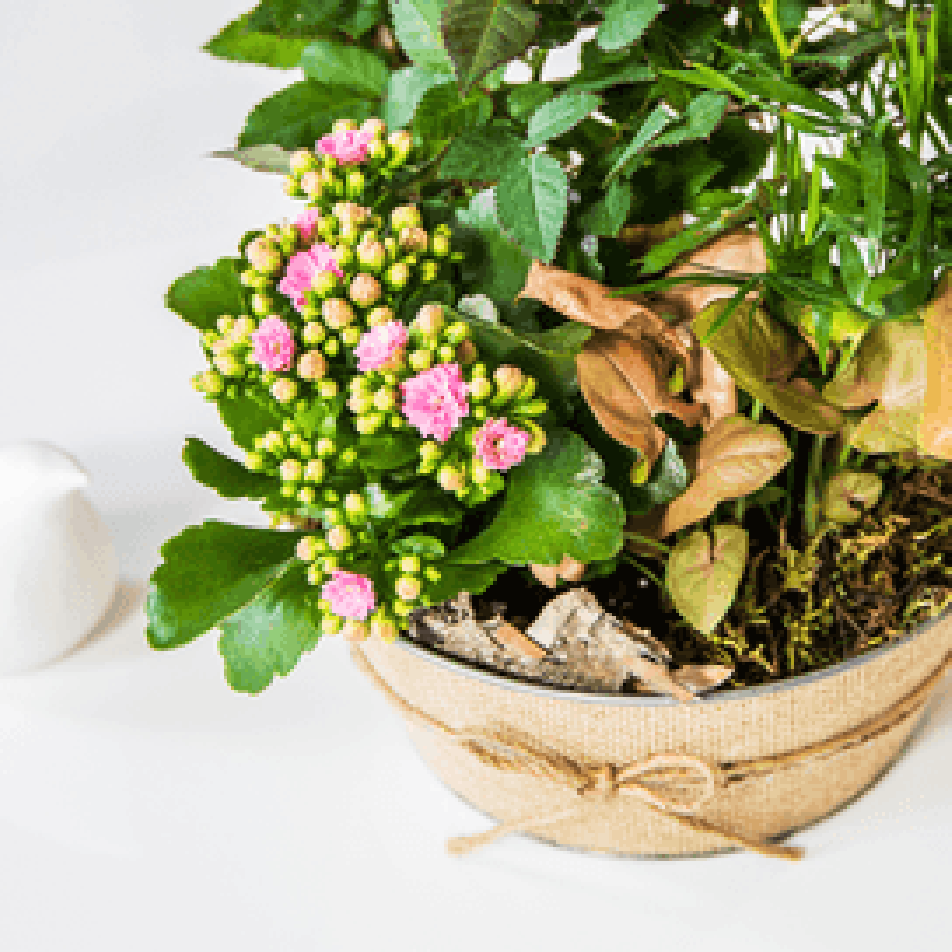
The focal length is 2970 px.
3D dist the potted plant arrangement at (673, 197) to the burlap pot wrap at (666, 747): 158 millimeters
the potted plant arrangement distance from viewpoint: 860 millimeters
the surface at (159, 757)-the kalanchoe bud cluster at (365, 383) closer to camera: the kalanchoe bud cluster at (365, 383)
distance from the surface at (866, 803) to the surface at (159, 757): 221 millimeters
